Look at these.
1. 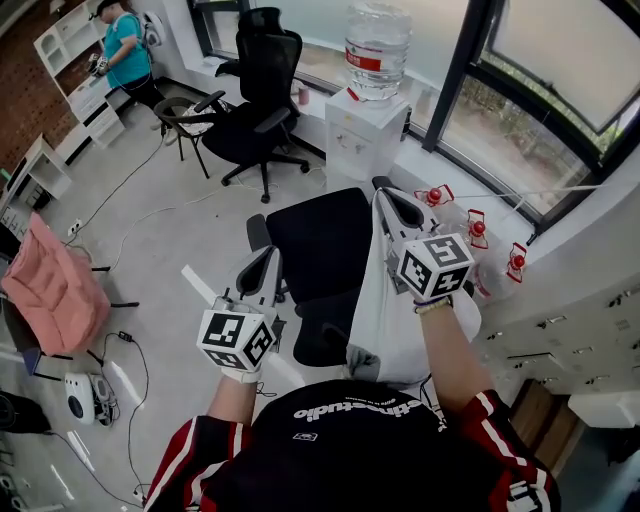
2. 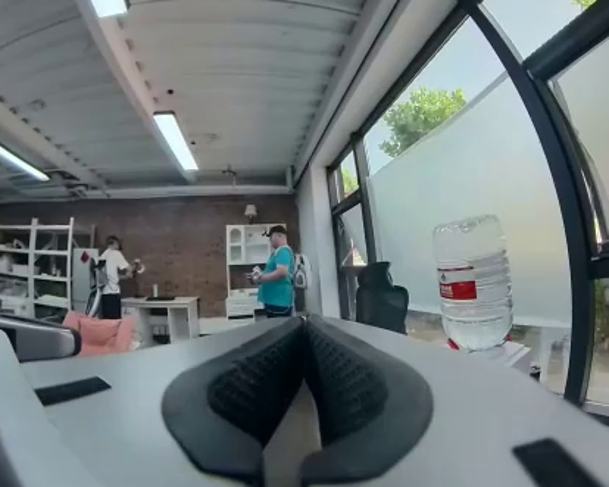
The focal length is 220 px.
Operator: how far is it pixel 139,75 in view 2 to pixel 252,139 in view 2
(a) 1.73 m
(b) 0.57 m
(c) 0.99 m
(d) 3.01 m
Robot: (a) 1.73 m
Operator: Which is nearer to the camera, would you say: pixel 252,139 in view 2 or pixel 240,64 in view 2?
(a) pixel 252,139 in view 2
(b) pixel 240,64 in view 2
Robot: (b) pixel 240,64 in view 2
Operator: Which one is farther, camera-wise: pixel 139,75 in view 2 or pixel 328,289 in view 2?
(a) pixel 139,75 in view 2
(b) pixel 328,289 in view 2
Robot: (b) pixel 328,289 in view 2
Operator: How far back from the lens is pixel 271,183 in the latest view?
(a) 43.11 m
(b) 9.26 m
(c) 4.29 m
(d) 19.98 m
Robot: (c) 4.29 m
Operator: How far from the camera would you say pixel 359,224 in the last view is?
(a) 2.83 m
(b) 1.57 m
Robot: (a) 2.83 m
